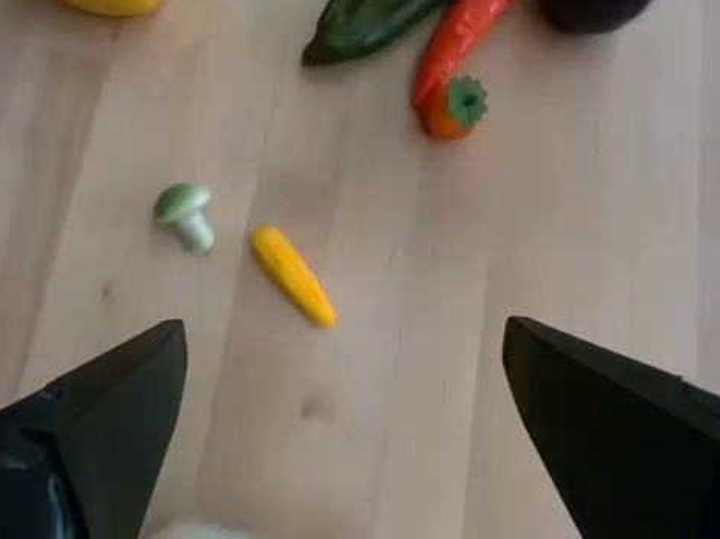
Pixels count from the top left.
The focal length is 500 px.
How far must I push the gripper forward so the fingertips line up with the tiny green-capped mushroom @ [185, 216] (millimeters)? ~152 mm.
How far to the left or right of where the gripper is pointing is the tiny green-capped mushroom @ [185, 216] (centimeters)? 6.4 cm left.
